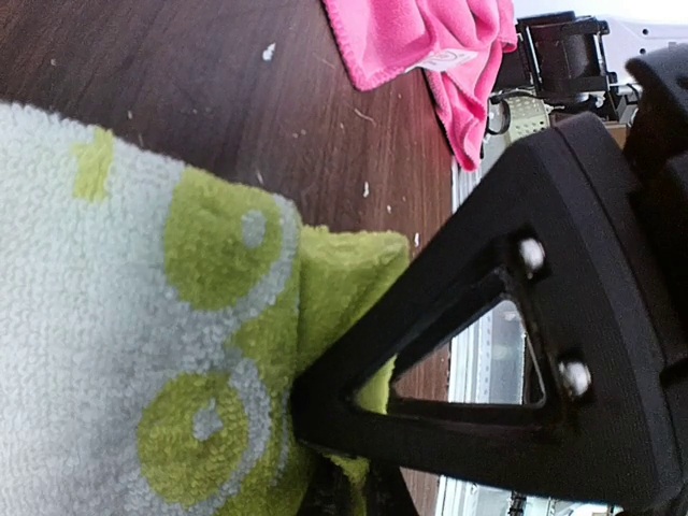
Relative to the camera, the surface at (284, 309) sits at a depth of 71 millimetres.
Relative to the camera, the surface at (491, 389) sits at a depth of 329 millimetres.
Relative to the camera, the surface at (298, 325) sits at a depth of 78 millimetres.
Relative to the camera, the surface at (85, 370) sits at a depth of 38 millimetres.
